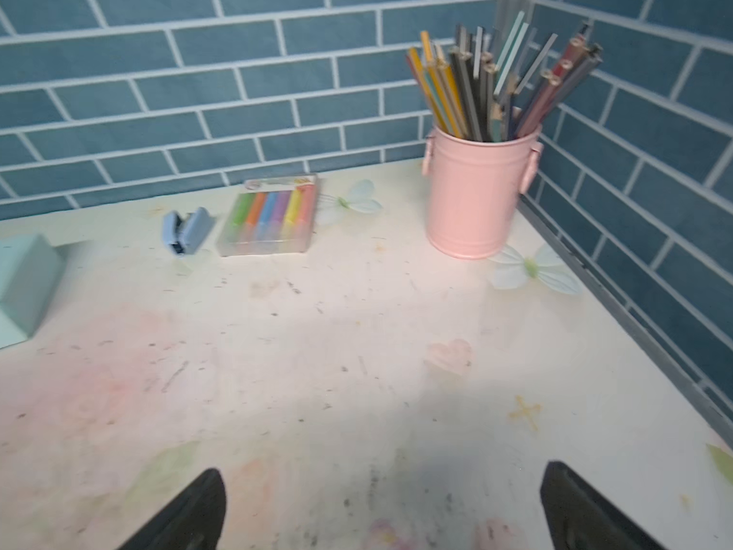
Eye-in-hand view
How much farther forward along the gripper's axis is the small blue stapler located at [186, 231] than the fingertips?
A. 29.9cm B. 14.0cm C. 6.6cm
A
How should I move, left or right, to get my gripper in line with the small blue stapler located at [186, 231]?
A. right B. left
B
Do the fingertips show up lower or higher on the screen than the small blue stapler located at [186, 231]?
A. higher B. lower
B
